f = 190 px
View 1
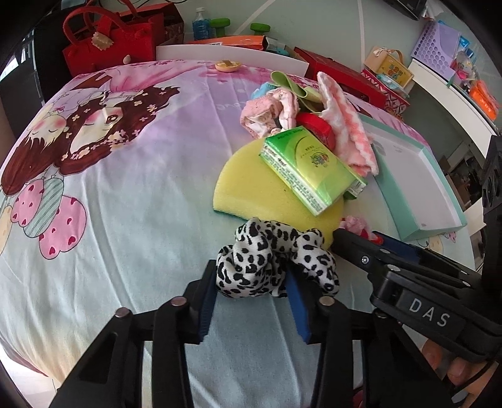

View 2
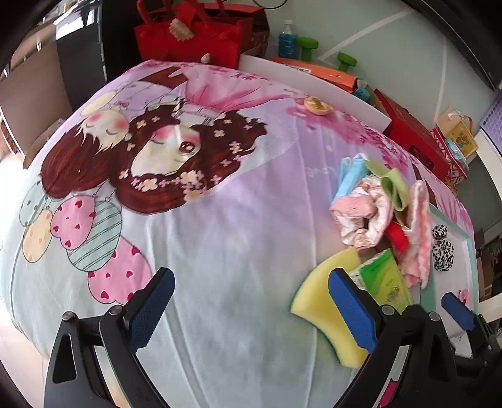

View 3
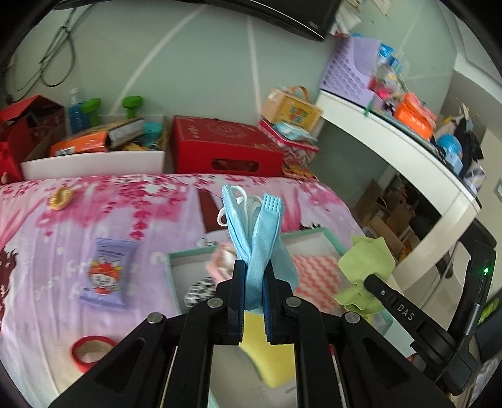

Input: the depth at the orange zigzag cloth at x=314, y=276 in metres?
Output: 0.281
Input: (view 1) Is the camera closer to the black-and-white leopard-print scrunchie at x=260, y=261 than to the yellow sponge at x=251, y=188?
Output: yes
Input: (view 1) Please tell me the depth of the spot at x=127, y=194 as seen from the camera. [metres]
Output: 0.140
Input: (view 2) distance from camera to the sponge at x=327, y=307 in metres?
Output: 0.123
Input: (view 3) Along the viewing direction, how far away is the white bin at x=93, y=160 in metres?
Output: 0.303
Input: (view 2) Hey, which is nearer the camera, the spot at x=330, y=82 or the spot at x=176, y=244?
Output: spot at x=176, y=244
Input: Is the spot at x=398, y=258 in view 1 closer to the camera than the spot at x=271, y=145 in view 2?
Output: yes
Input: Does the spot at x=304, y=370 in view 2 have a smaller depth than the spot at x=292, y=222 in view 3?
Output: yes
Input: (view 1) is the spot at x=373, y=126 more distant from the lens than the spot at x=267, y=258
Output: yes
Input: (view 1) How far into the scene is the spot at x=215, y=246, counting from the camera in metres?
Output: 0.136
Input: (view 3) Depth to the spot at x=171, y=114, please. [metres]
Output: 0.588
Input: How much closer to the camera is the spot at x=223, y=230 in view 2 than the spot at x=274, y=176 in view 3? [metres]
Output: 0.450
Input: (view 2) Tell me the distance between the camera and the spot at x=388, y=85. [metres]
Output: 0.471
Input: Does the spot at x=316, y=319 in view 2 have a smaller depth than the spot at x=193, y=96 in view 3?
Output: yes
